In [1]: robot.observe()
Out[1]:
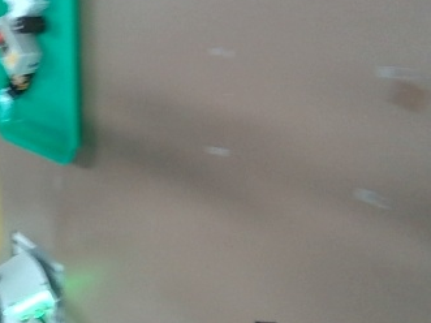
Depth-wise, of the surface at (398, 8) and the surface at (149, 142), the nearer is the surface at (398, 8).
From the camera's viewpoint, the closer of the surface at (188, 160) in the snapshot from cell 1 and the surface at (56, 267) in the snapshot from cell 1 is the surface at (188, 160) in the snapshot from cell 1.
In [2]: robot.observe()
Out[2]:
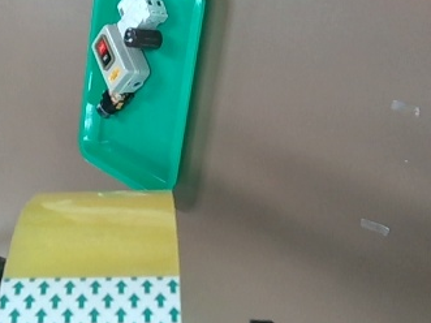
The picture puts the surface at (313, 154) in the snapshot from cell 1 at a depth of 22.8 inches.
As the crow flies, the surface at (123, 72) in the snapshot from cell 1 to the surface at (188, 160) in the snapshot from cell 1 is 6.7 inches.
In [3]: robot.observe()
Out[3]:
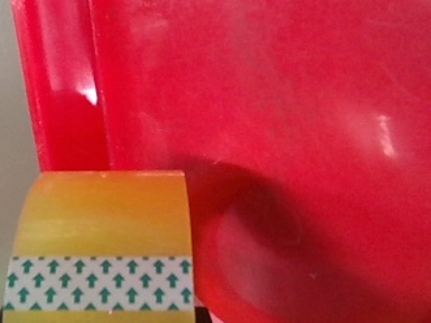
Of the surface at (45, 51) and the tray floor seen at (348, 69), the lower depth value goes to the tray floor seen at (348, 69).
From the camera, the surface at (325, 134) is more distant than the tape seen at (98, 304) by 1.0 inches.
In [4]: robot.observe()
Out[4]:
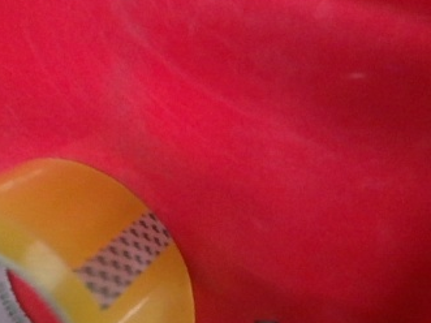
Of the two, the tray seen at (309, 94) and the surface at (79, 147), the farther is the surface at (79, 147).
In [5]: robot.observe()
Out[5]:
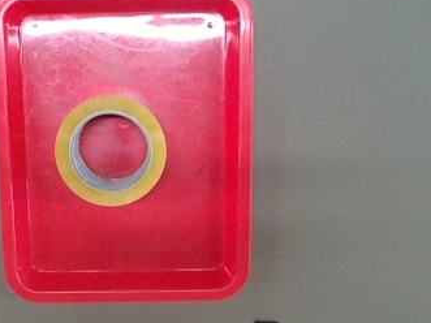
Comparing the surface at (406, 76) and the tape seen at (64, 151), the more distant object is the surface at (406, 76).
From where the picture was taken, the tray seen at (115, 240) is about 21.8 inches away.
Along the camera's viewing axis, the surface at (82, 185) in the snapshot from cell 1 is 34.4 inches out.
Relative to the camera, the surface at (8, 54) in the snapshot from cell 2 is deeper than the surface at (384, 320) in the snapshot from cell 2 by 22.8 inches.
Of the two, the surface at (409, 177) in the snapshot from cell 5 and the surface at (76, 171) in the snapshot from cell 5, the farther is the surface at (409, 177) in the snapshot from cell 5.
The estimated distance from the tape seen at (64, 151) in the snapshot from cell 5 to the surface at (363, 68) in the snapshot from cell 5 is 12.9 inches.
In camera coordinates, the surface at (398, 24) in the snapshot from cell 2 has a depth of 20.3 inches.
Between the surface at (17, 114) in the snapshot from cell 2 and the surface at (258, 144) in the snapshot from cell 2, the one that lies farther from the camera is the surface at (17, 114) in the snapshot from cell 2.
